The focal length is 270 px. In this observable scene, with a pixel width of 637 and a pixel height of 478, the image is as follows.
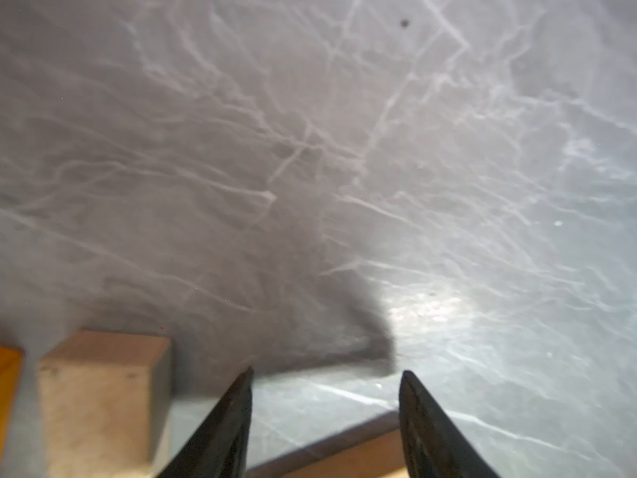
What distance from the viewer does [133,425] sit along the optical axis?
84 millimetres

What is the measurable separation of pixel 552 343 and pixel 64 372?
0.17 meters

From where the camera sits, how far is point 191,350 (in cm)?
9.3

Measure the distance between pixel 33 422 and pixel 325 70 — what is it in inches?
5.77

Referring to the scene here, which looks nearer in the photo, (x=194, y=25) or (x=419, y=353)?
(x=194, y=25)

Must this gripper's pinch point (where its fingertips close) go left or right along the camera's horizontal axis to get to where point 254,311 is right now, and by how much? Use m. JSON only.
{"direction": "left", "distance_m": 0.025}

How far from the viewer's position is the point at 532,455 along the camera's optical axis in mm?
120

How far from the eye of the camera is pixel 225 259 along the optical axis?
0.281ft

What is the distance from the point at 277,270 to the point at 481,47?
0.285 feet

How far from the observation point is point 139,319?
0.292ft

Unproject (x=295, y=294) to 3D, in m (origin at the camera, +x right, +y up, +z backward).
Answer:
(-0.008, -0.018, -0.090)

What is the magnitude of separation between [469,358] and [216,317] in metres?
0.10

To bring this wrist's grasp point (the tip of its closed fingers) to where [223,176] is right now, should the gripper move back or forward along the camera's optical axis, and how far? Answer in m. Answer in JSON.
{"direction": "back", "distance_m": 0.017}

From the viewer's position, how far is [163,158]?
0.08m

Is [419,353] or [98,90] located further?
[419,353]

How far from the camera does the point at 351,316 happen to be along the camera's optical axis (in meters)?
0.09

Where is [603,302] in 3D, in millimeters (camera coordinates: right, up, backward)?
(112, -23, -101)

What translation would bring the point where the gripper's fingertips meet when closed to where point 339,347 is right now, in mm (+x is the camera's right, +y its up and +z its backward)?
(4, 12, -1)

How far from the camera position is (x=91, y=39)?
0.07 m

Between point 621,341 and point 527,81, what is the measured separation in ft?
0.36

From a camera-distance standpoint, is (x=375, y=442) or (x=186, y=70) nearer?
(x=186, y=70)

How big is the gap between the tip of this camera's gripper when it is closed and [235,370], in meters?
0.03

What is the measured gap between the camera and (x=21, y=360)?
0.09 meters

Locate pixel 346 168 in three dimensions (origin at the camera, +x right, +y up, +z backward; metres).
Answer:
(0.009, 0.020, -0.081)

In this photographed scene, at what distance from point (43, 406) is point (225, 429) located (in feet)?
0.18
